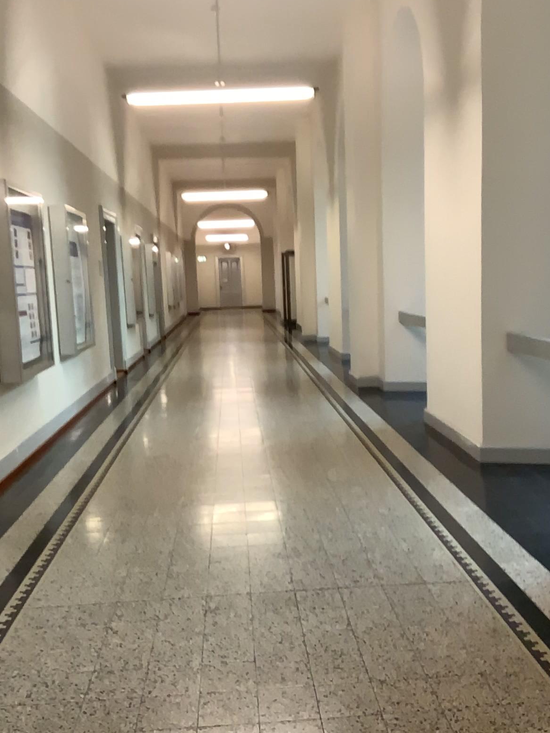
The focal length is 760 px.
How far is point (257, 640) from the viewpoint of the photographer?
2.99 meters

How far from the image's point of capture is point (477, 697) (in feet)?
8.32

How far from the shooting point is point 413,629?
3024 millimetres

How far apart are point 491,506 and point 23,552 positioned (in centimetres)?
265

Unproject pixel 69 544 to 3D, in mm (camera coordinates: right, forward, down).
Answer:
(-1119, 4145, 975)

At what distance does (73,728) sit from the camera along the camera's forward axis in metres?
2.45

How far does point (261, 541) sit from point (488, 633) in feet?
4.71

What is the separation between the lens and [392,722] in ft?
7.95

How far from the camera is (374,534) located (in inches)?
162

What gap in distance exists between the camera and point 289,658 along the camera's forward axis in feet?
9.33

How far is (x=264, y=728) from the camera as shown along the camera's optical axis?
7.93 feet

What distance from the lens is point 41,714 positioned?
2539 millimetres

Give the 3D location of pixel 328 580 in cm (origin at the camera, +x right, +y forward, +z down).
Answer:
(25, 354, 100)

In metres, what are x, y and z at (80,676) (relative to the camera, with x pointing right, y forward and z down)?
(-0.71, 2.77, 1.13)
